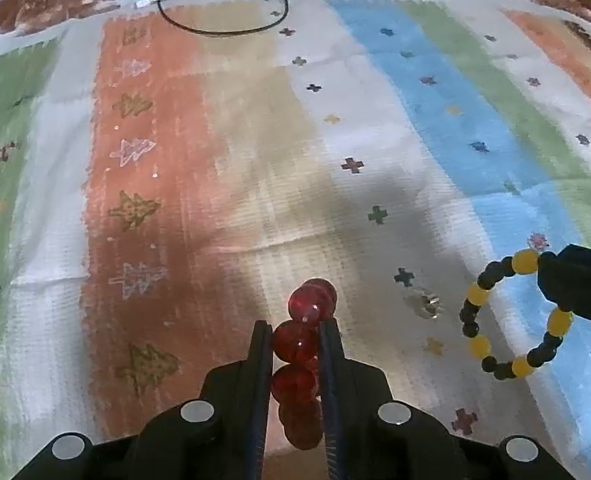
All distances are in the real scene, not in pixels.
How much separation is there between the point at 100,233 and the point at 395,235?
0.229m

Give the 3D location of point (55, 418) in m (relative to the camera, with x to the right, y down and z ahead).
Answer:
(-0.154, 0.116, 0.219)

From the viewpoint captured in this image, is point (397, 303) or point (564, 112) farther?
point (564, 112)

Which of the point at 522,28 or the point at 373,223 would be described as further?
the point at 522,28

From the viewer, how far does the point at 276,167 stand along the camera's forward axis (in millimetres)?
353

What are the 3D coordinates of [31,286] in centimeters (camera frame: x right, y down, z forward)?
(-19.8, 3.6, 26.8)

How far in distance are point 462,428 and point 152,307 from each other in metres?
0.224

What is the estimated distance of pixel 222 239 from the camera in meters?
0.309

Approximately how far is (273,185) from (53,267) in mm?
189

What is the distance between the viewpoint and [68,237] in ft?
0.964

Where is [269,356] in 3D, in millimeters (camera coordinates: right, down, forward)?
(-7, 30, 103)

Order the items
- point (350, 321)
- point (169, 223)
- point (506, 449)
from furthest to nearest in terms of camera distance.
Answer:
point (169, 223)
point (350, 321)
point (506, 449)

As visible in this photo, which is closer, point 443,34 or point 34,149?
point 34,149

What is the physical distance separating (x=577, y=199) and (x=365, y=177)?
23.3cm

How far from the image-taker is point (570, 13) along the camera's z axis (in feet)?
2.205

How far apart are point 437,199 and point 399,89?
0.155 m

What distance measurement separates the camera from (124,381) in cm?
23.8

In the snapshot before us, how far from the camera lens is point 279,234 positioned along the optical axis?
0.316 metres

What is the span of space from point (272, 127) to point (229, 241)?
5.11 inches

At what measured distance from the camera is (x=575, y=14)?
2.212 feet

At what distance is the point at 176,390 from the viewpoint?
24.0cm

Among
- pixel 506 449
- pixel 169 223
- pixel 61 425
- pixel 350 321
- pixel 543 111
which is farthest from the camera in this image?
pixel 543 111

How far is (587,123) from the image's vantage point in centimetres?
44.5
